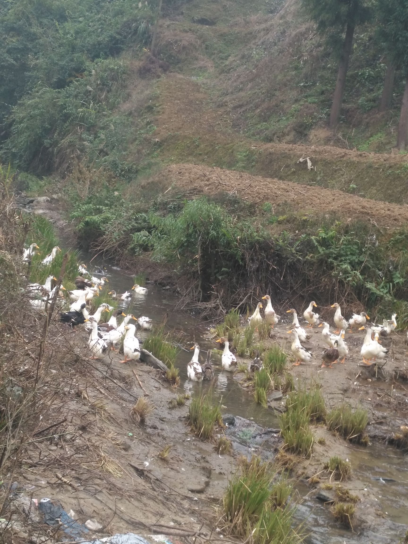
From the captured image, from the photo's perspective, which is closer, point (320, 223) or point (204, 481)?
point (204, 481)

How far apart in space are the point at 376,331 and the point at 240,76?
2933 cm

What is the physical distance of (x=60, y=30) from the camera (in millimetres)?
39375

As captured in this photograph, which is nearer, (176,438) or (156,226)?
(176,438)

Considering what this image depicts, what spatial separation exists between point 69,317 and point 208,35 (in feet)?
128

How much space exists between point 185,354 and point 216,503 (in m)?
4.85

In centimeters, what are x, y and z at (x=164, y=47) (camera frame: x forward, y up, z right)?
(3991, 1624, -282)

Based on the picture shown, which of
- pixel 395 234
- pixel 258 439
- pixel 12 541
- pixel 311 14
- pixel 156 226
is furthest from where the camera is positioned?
pixel 311 14

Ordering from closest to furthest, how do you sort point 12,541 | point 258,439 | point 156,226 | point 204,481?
point 12,541, point 204,481, point 258,439, point 156,226

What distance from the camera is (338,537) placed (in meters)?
5.31

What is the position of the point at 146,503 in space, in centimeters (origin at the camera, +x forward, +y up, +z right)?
(468, -196, -49)

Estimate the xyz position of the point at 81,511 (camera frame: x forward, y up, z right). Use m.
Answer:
(4.06, -1.76, -0.90)

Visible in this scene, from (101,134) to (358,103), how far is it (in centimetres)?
1337

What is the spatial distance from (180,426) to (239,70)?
33.8m

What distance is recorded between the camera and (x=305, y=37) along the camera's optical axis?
1307 inches

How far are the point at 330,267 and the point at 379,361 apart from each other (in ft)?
12.5

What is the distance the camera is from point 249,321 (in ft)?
37.1

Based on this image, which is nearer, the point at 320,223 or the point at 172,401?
the point at 172,401

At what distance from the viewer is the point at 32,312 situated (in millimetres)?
5102

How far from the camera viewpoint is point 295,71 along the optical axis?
31.4 m

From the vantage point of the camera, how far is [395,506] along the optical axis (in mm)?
5902

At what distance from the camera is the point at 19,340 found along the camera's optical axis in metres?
4.40

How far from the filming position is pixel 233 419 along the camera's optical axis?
7.45m
